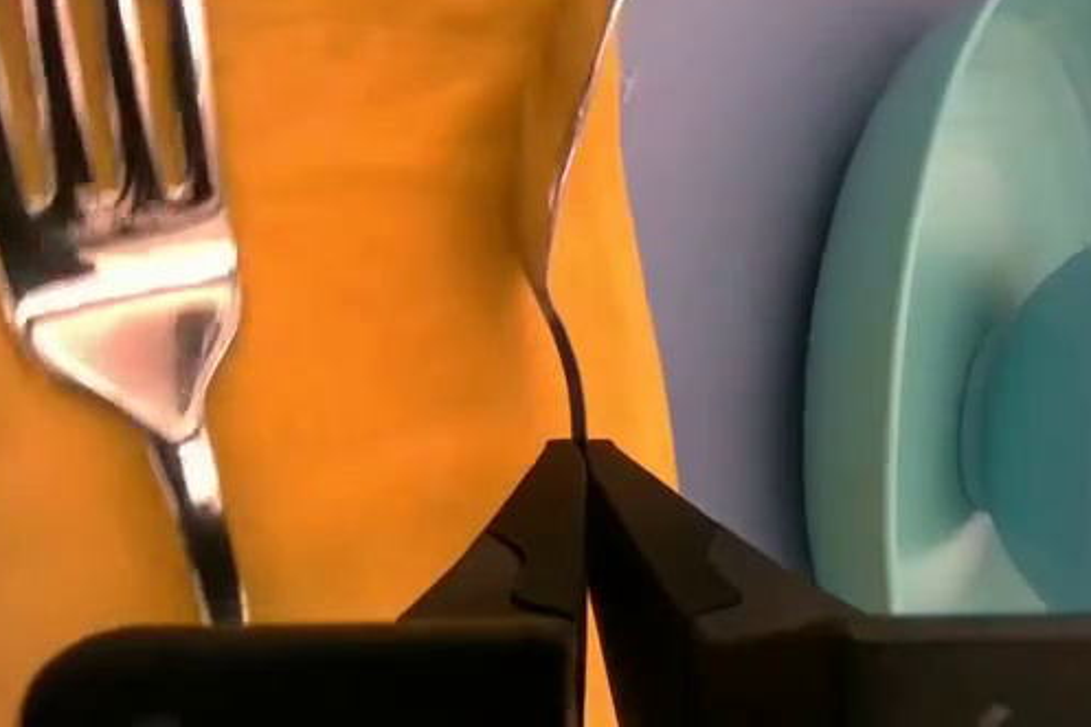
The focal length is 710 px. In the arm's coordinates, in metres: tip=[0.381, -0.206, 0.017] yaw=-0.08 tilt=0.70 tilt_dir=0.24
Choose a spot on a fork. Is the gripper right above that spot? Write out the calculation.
Fork: at (130, 266)
Where the gripper would land: (486, 432)
Error right in the picture: about -0.055 m
Error up in the picture: about 0.031 m
Picture right, in the arm's axes = (cos(yaw), sin(yaw)) = (cos(-0.08), sin(-0.08)) = (0.997, -0.080)
Picture up, in the arm's axes = (-sin(yaw), cos(yaw)) = (0.080, 0.997)
Move = error right * picture right + error up * picture up = -0.055 * (0.997, -0.080) + 0.031 * (0.080, 0.997) = (-0.052, 0.035) m
New position = tip + move = (0.381, -0.206) + (-0.052, 0.035) = (0.329, -0.171) m
Distance to move = sqrt((-0.052)^2 + 0.035^2) = 0.063 m
Lined up (within 0.02 m)? 0.063 >= 0.02, so no
